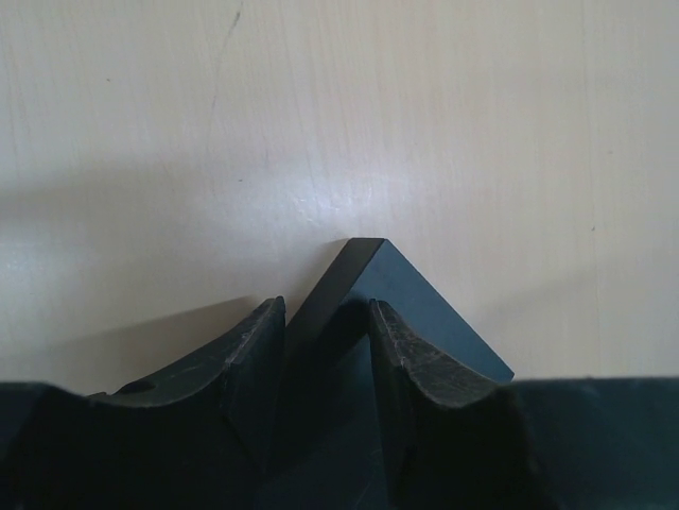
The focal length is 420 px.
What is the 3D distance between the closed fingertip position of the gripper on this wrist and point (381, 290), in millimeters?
24

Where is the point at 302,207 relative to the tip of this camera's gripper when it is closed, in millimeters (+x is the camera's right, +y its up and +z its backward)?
(-9, 36, -7)

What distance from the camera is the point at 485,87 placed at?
0.202 m

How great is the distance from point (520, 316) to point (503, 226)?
51 mm

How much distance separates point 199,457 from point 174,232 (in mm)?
89

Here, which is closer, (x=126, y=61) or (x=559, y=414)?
(x=559, y=414)

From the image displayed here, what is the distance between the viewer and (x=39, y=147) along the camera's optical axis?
11.5 centimetres

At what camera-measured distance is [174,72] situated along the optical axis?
131 millimetres

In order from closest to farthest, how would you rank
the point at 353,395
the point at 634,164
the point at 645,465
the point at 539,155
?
1. the point at 645,465
2. the point at 353,395
3. the point at 539,155
4. the point at 634,164

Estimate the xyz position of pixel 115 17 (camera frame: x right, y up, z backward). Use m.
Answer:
(-0.068, 0.072, -0.122)

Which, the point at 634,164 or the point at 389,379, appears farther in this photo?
the point at 634,164

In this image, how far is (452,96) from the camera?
0.192 m

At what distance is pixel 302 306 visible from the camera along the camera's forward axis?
0.159 m

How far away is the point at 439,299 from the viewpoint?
177 mm

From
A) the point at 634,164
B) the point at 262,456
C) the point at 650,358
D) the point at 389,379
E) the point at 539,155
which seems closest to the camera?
the point at 389,379

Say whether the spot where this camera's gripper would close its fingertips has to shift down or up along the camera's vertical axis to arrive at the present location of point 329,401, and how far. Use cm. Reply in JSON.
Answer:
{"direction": "down", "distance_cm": 3.6}

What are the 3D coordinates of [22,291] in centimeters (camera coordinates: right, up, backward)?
(-9.0, -0.9, -11.5)

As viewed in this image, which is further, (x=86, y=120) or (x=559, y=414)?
(x=86, y=120)

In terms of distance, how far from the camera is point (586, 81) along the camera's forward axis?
24.4 centimetres

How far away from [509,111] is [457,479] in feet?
0.676

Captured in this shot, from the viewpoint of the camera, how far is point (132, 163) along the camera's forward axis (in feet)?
0.416

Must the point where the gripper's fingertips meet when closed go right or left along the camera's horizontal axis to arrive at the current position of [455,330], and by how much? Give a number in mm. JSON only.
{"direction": "right", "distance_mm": 56}

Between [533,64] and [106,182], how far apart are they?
21.3 cm

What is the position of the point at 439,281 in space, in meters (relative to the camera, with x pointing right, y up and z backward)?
(0.045, -0.009, -0.194)

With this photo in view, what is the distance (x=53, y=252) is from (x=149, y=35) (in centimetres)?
7.2

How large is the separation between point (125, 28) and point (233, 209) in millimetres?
63

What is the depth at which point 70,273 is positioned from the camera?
0.120m
